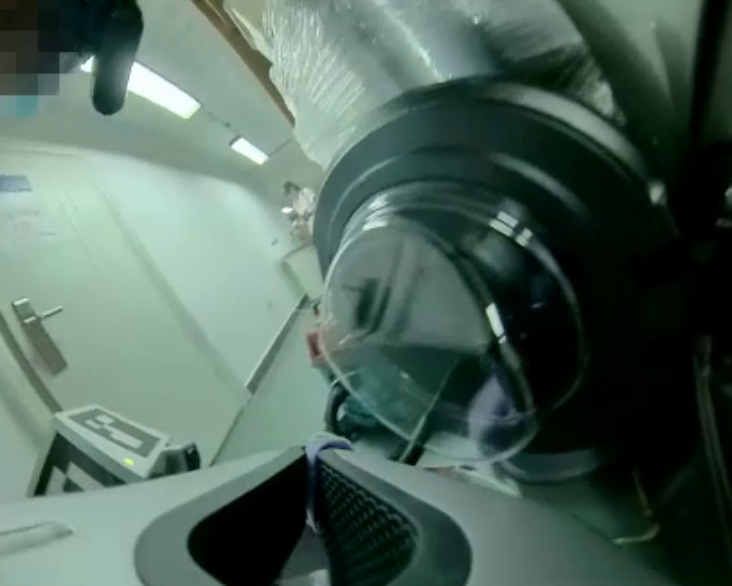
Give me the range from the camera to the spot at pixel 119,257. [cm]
112.4 cm
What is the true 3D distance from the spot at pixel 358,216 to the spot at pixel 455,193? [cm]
11.4 cm
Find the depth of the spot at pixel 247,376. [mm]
1735 mm
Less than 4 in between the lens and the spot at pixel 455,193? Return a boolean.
False
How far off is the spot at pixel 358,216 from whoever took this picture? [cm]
30.0 cm
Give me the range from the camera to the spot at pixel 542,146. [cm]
16.9 cm
